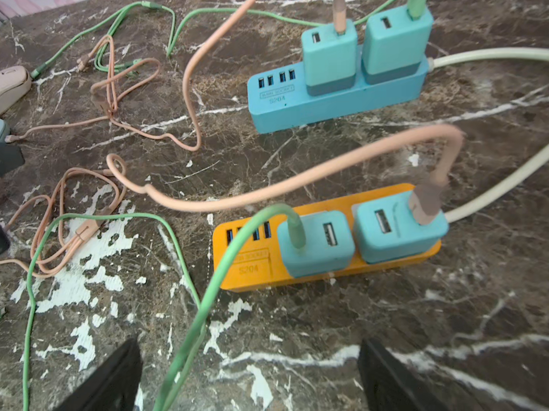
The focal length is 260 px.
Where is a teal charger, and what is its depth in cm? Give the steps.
Position in the image: (326, 253)
Endpoints: (280, 251), (352, 236)
Apparent size = √((352 − 280)² + (251 − 236)²) = 74 px
Physical size ≈ 4.0 cm
Distance from the camera = focal length × physical size / apparent size = 260 × 4.0 / 74 = 14.1 cm
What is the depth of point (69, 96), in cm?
40.9
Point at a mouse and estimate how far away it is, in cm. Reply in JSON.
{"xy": [5, 86], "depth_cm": 42.6}
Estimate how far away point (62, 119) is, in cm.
39.1
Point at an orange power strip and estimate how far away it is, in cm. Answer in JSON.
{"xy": [257, 270], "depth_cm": 19.3}
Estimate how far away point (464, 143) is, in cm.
21.5
